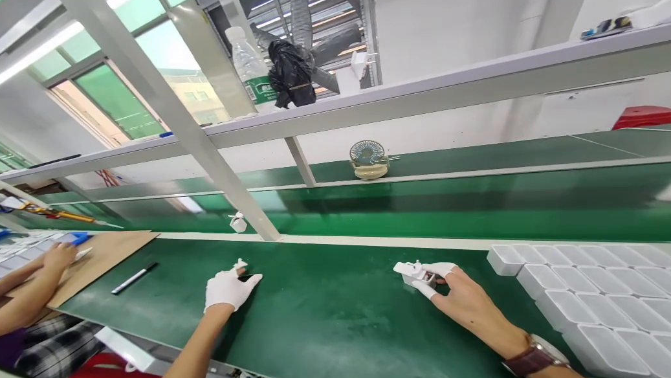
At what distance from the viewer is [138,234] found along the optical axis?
3.042 ft

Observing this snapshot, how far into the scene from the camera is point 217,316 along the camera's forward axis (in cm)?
35.0

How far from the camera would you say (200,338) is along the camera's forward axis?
319mm

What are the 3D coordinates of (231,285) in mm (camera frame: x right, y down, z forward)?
(-250, 305, 444)

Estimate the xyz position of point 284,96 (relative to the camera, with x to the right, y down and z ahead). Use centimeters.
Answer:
(-10.1, -23.9, 41.1)

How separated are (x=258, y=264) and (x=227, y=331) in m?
0.213

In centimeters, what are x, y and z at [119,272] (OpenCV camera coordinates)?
(-80.8, 41.3, 66.9)

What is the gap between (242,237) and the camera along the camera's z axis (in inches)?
27.77

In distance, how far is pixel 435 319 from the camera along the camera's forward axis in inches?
13.83

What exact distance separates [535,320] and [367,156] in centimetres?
80.4

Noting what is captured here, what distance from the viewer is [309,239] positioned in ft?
2.003

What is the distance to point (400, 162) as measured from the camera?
2.612 meters

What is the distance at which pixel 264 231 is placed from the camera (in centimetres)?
61.2

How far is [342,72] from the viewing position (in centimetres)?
39.5
